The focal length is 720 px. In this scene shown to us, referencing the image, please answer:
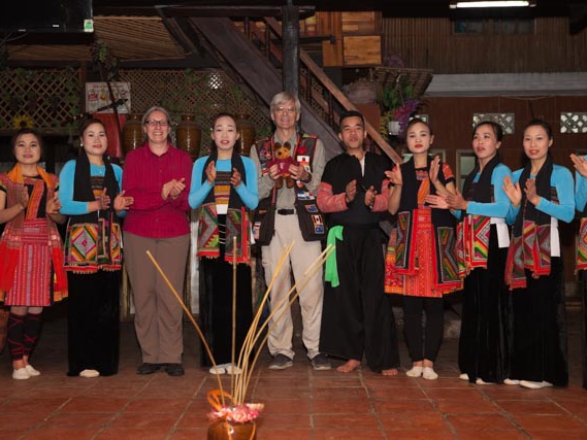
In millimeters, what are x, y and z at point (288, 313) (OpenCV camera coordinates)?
(-35, 638, 4902)

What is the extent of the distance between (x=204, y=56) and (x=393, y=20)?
3934mm

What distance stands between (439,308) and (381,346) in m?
0.47

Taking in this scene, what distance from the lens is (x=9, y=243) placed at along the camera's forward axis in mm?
4734

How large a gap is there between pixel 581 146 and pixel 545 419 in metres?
8.39

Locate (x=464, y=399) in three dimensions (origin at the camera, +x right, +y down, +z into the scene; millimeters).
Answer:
(962, 1009, 4057)

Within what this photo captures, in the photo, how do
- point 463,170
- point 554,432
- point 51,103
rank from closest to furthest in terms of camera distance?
point 554,432 → point 51,103 → point 463,170

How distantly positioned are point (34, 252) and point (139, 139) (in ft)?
9.65

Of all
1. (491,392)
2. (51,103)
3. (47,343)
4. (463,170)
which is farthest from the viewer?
(463,170)

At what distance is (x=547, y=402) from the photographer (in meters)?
3.99

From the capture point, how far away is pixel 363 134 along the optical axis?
4.89 m

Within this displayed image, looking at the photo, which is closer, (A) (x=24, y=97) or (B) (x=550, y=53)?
(A) (x=24, y=97)

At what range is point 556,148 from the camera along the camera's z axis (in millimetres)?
11056

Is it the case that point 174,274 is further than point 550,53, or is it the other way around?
point 550,53

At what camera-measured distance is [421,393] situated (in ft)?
13.8

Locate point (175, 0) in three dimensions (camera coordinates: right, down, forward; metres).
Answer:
(-1.06, -1.98, 6.50)

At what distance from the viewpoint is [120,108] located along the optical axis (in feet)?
27.8

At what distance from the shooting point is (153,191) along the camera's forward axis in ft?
15.4

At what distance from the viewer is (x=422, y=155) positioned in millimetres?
4674

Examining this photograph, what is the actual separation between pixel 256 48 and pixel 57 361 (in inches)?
143

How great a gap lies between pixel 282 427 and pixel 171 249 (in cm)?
164

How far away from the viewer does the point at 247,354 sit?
2672 millimetres

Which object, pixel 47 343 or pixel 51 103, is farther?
pixel 51 103
